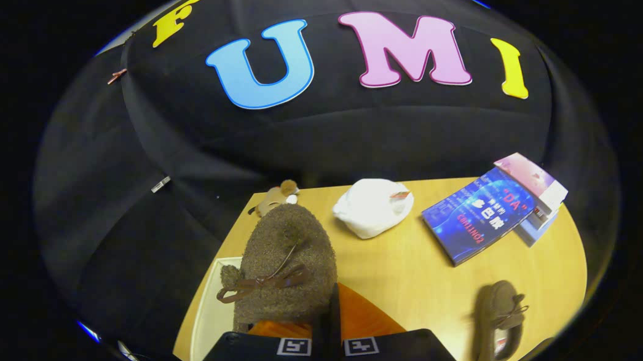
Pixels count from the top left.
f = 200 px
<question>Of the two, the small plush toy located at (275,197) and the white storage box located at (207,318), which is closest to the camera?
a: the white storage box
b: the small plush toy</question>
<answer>a</answer>
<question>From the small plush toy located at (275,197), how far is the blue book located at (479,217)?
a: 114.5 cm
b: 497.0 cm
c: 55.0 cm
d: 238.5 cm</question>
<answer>c</answer>
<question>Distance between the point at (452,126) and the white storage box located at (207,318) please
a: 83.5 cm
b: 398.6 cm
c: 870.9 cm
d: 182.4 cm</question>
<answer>a</answer>
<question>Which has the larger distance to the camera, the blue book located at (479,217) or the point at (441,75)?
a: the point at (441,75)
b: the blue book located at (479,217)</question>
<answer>a</answer>
